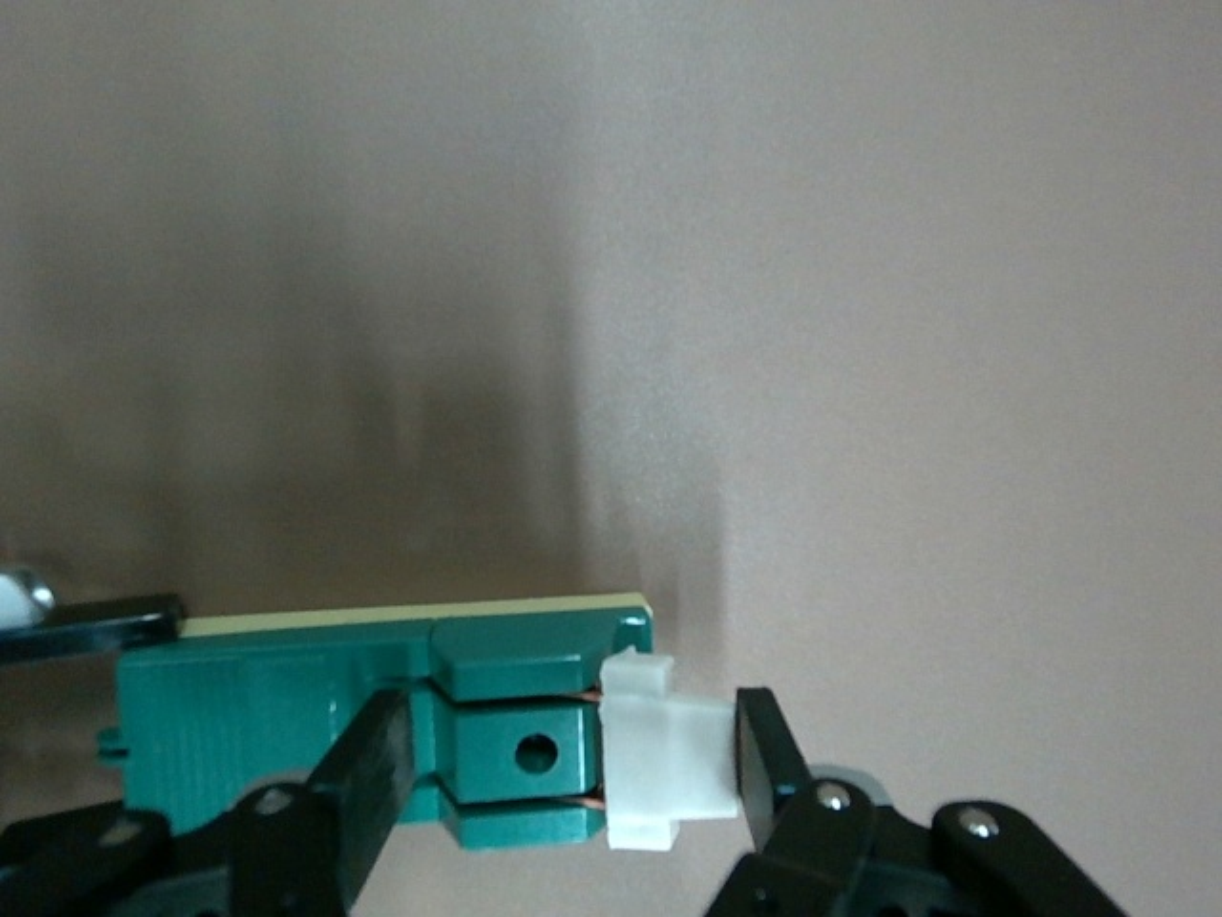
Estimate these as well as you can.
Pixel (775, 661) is zero inches above the tabletop.
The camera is eight inches above the tabletop.
